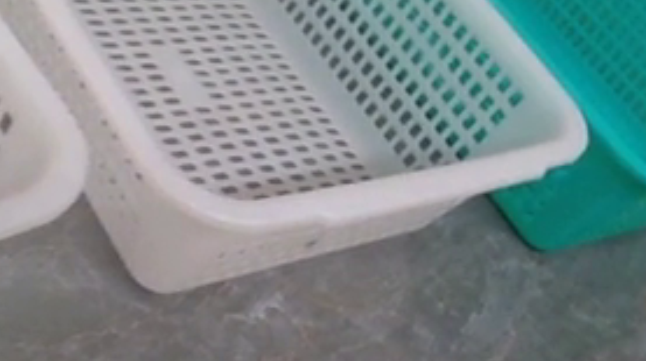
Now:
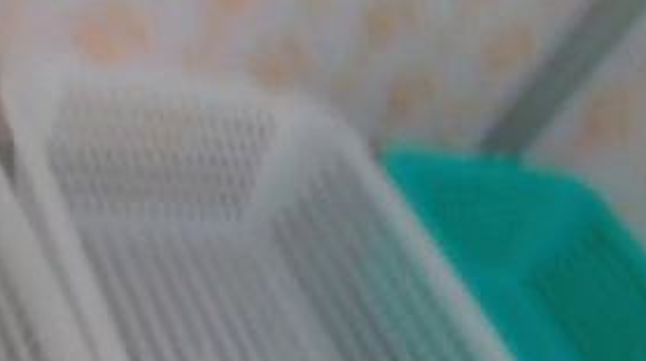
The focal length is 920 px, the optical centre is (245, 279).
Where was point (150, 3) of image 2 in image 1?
out of view
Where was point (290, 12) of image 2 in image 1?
out of view
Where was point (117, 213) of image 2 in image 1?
out of view
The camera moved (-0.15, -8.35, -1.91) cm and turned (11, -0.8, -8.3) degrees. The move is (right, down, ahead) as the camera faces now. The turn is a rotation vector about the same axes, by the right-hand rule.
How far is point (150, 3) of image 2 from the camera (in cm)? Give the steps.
Match in image 1: out of view, so can't triangulate
Estimated depth ≈ 60.0 cm
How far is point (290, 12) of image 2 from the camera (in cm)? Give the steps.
Match in image 1: out of view, so can't triangulate
Estimated depth ≈ 65.6 cm
